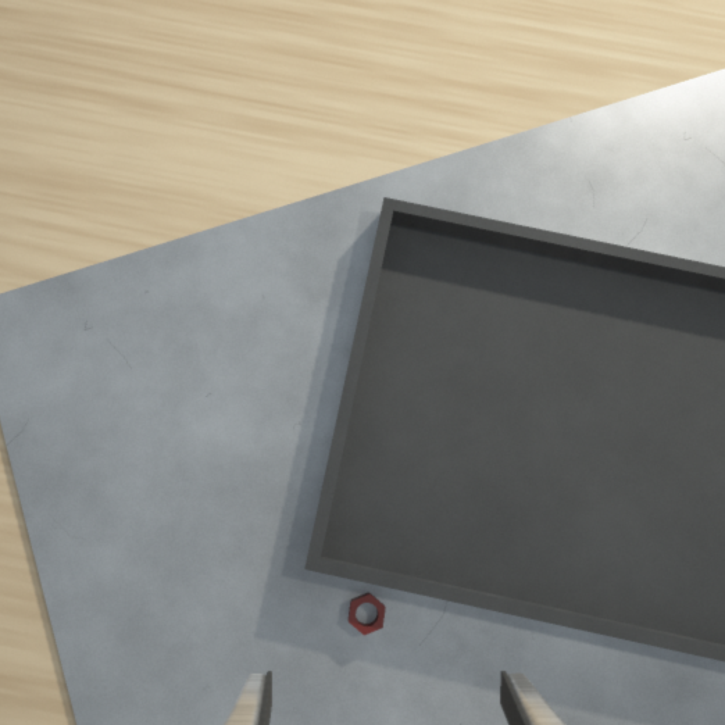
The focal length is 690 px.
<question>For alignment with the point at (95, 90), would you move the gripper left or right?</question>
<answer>Left.</answer>
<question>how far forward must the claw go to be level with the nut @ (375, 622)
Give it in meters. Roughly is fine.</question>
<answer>Approx. 0.19 metres.</answer>
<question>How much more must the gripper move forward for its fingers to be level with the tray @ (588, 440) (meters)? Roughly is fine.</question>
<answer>Approx. 0.22 metres.</answer>
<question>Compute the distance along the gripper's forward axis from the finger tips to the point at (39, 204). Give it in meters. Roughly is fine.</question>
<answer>Approx. 0.26 metres.</answer>
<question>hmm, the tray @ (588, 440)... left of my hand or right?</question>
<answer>Right.</answer>
